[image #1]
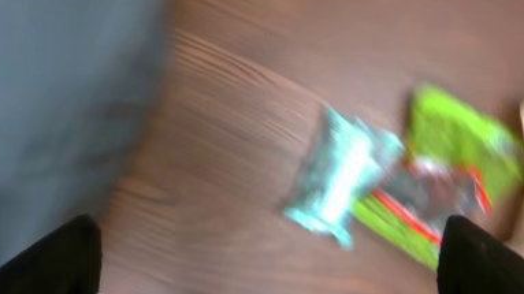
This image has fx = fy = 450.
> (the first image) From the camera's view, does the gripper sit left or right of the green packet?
left
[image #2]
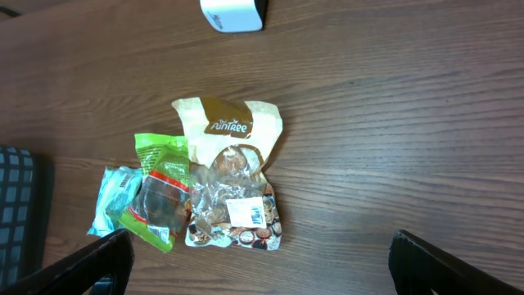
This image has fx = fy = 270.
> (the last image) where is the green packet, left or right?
left
